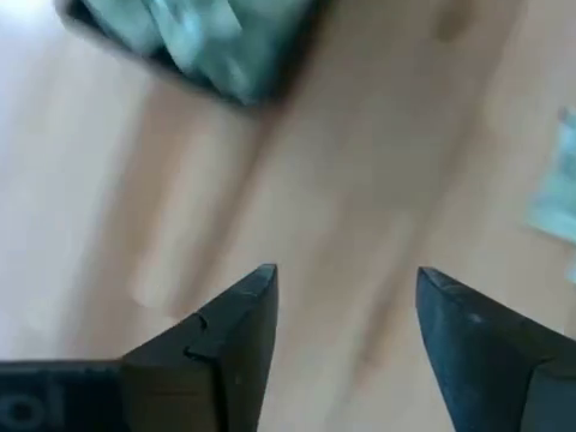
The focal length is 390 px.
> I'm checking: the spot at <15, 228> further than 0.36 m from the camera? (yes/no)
No.
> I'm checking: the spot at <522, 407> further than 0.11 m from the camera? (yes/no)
No.
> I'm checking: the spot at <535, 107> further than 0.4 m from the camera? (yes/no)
No.
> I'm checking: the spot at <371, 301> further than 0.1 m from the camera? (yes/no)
Yes.
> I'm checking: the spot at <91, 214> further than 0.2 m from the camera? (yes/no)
Yes.
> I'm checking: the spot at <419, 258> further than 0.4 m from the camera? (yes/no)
No.
